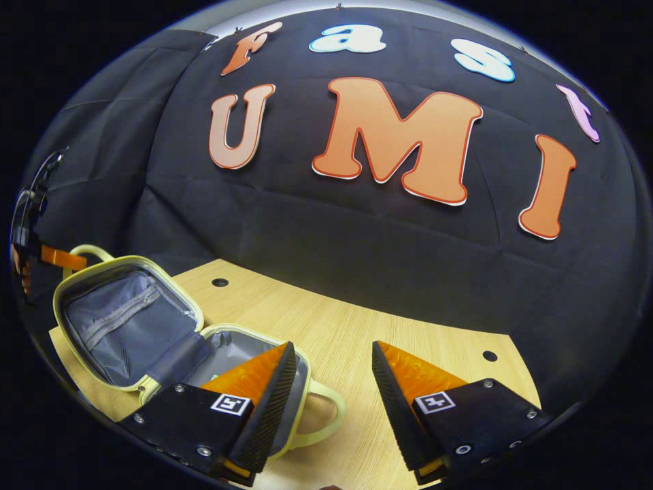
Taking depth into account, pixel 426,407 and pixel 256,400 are 7.0 cm apart.
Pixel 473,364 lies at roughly 38.5 cm from the camera.
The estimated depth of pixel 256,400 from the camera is 6.9 cm.
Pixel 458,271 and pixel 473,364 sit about 27.3 cm from each other.
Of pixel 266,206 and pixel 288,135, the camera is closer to pixel 288,135.
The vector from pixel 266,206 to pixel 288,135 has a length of 22.8 cm.
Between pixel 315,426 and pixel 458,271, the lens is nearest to pixel 315,426.
